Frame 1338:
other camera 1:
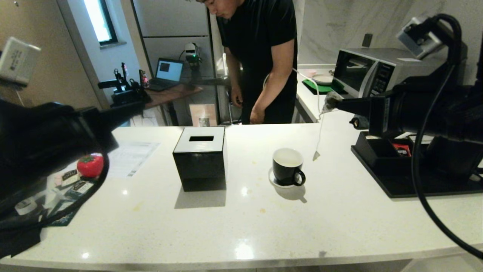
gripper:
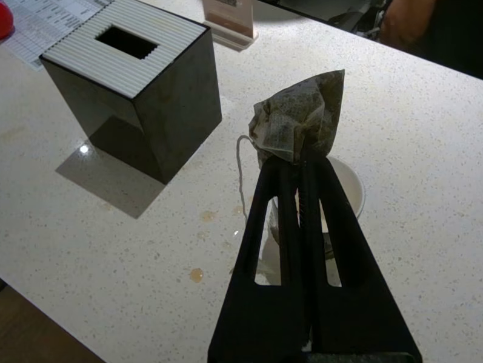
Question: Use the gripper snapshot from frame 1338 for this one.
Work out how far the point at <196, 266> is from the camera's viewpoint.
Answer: Approximately 44.4 centimetres

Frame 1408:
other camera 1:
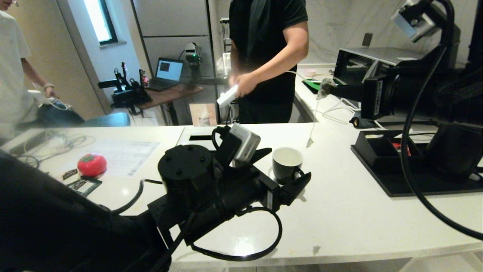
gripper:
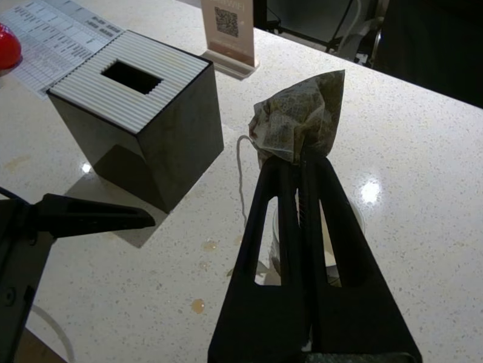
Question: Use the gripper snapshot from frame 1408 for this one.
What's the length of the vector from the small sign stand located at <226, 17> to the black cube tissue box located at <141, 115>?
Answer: Approximately 27.9 centimetres

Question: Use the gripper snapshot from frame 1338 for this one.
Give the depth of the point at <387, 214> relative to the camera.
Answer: Approximately 45.6 centimetres

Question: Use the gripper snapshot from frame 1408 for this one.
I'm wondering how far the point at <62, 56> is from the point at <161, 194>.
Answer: Approximately 41.2 centimetres

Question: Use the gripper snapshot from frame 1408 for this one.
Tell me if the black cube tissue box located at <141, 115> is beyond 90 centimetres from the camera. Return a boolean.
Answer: False

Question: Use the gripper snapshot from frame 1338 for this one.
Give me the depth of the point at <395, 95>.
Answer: Approximately 55.6 centimetres

